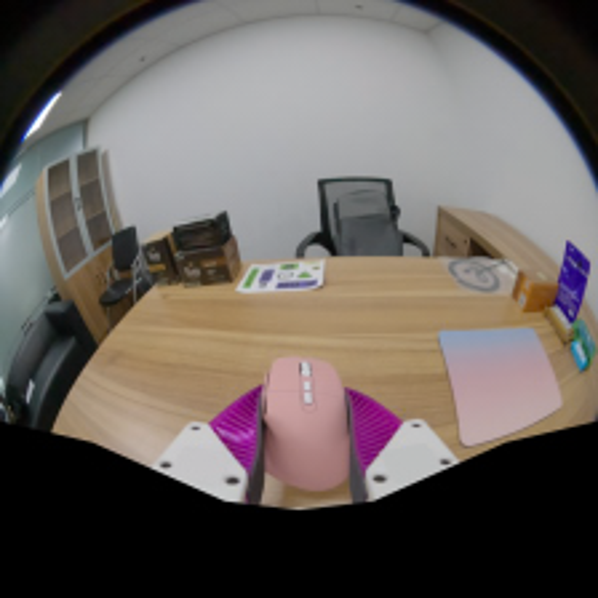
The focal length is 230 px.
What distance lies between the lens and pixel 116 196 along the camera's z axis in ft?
5.394

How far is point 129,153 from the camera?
4.592ft

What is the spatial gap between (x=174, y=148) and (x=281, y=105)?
931mm

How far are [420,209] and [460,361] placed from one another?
5.098 ft

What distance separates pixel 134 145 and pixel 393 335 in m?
2.460

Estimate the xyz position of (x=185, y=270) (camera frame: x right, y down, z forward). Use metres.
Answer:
(-0.295, -0.071, 0.552)

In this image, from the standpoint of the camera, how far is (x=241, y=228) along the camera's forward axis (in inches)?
69.18

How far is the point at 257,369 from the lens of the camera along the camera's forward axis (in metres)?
0.332

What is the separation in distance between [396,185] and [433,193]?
0.994 ft

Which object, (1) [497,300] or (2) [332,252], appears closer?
(1) [497,300]

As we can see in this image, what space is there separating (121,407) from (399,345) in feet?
1.545

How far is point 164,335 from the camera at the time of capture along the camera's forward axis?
42.1 centimetres

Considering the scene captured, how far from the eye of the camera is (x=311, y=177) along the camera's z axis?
1484 mm

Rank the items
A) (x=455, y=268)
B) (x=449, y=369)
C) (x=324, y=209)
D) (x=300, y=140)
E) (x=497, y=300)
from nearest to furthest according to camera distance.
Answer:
(x=449, y=369)
(x=497, y=300)
(x=455, y=268)
(x=324, y=209)
(x=300, y=140)

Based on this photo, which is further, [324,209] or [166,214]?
[166,214]

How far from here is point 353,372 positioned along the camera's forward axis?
0.308 metres

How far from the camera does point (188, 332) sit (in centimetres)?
42.2

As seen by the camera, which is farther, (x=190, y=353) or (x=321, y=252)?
(x=321, y=252)

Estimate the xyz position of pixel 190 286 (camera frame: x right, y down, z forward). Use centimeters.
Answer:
(-28.9, -3.1, 57.7)

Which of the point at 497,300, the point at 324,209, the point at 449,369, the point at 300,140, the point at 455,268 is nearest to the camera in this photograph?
the point at 449,369

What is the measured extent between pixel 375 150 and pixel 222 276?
4.596 feet

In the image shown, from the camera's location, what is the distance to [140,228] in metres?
1.837

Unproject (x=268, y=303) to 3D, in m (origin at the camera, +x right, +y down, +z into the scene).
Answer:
(-0.064, 0.009, 0.477)
